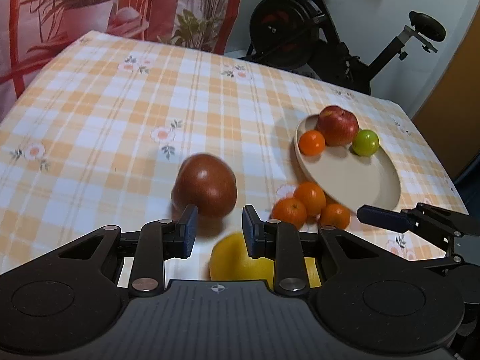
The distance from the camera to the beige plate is 32.8 centimeters.
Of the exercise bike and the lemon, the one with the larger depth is the exercise bike.
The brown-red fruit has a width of 5.5 centimeters.
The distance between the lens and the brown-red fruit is 20.5 centimeters.
